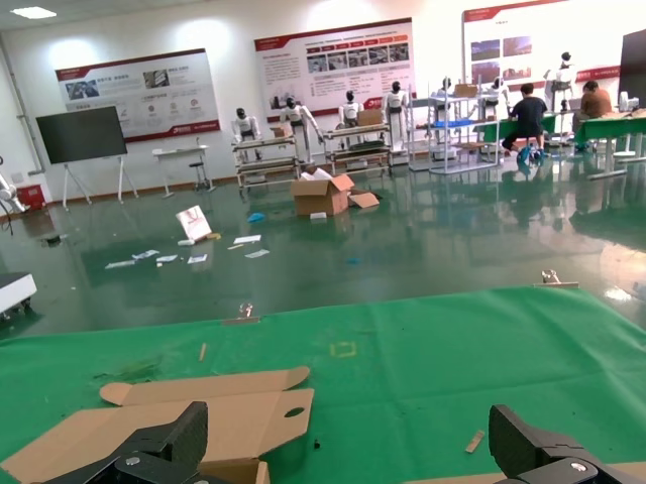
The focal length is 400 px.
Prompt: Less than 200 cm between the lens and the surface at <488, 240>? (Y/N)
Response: N

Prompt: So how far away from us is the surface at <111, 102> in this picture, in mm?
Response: 6597

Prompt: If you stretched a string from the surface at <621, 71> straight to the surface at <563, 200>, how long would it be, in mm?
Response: 3686

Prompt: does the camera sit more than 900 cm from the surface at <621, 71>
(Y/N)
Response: N

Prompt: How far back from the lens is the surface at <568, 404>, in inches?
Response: 17.9

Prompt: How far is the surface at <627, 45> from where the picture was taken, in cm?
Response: 602.8

